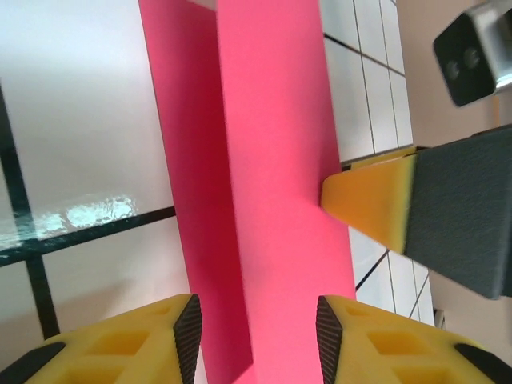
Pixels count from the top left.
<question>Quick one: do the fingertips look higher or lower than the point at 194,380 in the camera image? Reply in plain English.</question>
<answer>In the camera image, the fingertips appear higher than the point at 194,380.</answer>
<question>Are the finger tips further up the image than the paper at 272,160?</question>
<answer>No.</answer>
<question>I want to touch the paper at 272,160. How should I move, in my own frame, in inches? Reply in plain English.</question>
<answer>Getting the fingertips onto the paper at 272,160 requires moving 0.2 inches right, 1.2 inches up and 1.8 inches forward.</answer>
